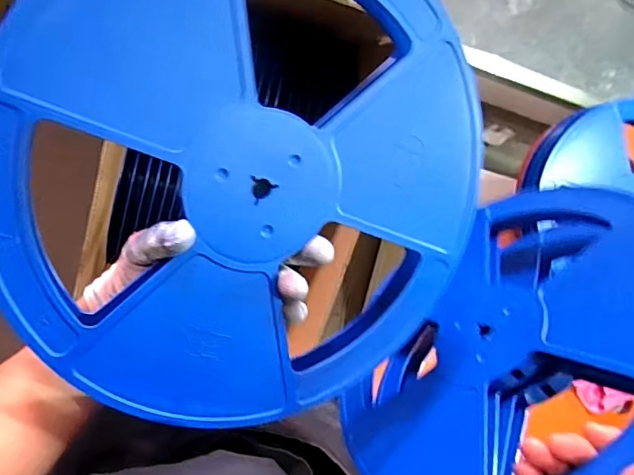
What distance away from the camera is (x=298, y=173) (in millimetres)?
317

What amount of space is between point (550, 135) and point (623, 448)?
0.583 m

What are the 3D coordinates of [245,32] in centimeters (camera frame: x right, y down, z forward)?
(-4.3, -12.0, 28.0)

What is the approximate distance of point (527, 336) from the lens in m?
0.426

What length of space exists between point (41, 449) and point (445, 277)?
30.5 cm

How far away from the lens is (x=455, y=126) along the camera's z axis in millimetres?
358

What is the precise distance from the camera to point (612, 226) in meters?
0.434

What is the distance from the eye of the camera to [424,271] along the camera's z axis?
37.7 cm

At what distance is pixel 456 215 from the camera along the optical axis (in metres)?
0.377

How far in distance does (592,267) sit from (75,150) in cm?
56.4

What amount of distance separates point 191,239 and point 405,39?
0.616ft

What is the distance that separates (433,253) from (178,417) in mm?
213

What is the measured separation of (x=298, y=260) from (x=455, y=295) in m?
0.229

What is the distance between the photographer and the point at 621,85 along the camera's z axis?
94.0 centimetres

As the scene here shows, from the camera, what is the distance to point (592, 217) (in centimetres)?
45.7

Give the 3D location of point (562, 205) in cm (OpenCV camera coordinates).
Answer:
(22.2, -3.1, 49.0)

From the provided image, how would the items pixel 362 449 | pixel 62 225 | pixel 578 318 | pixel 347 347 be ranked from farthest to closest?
1. pixel 62 225
2. pixel 362 449
3. pixel 578 318
4. pixel 347 347

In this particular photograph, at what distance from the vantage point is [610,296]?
0.402m

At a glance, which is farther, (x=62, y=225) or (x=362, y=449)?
(x=62, y=225)

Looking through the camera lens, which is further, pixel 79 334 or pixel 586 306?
pixel 586 306

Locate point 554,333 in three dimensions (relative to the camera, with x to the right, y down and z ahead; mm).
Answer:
(180, 73, 414)

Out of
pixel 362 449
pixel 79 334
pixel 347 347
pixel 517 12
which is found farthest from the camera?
pixel 517 12
